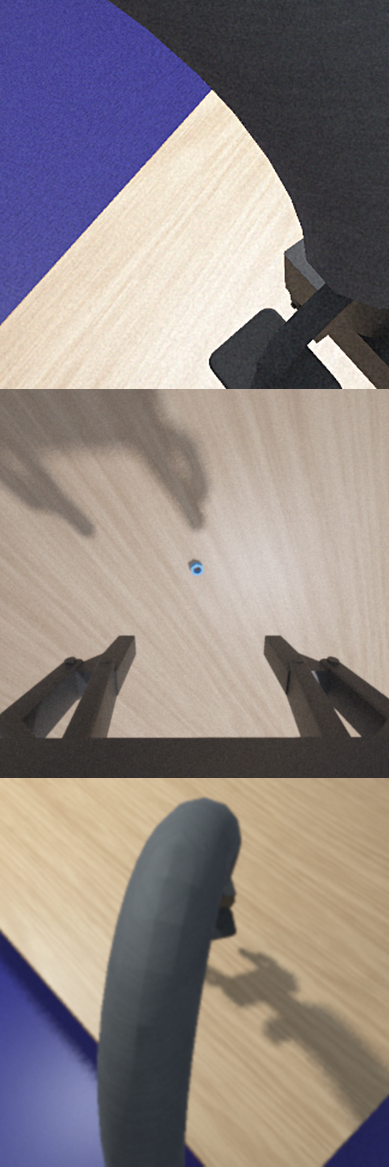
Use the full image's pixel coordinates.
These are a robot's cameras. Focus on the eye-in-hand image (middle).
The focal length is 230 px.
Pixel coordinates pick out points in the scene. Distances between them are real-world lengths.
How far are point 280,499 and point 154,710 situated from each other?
278mm

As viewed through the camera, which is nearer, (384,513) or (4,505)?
(4,505)

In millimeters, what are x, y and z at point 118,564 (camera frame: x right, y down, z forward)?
(-61, -15, 184)

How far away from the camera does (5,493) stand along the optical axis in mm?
152

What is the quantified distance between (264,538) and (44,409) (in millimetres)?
163

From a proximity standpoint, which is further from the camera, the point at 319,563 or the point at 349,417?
the point at 319,563

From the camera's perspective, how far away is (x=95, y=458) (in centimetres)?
14.5

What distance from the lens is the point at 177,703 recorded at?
0.944 ft

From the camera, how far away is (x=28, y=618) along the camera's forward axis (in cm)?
20.4

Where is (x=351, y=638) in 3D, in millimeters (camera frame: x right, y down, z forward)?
(171, 60, 250)

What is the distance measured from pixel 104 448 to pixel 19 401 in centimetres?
4.7

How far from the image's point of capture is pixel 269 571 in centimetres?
19.8

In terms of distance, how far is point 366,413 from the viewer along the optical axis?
0.472ft

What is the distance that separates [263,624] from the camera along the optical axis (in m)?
0.23

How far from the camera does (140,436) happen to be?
0.463 feet

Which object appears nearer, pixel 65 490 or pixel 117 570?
pixel 65 490

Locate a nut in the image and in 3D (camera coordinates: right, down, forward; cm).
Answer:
[199, 571], at (0.4, -1.0, 19.0)

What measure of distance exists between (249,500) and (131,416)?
9.2 cm
